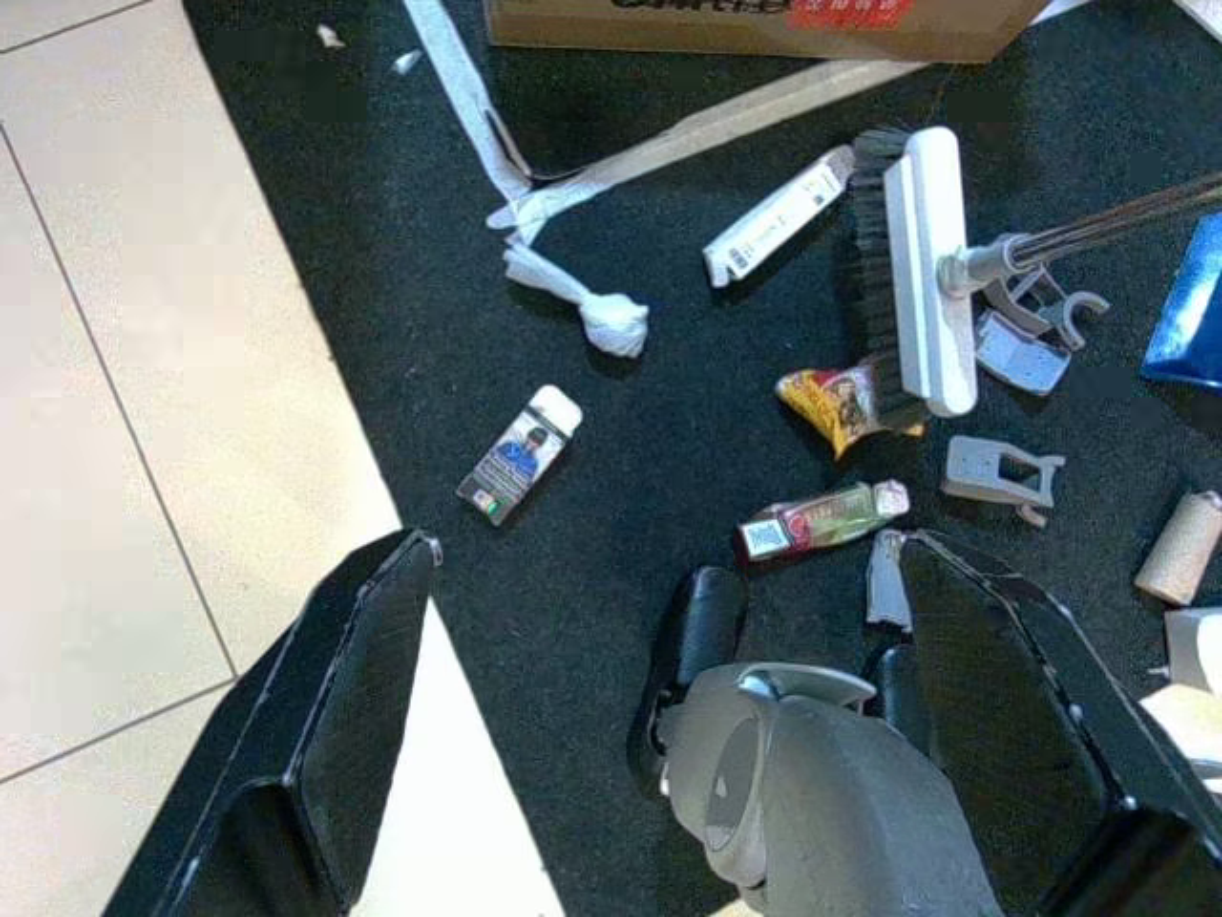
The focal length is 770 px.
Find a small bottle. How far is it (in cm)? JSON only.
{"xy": [522, 451], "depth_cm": 65.9}
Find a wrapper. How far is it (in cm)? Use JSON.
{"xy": [833, 407], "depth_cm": 66.0}
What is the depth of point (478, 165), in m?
0.686
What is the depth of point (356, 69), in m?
0.684
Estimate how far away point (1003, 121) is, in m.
0.727
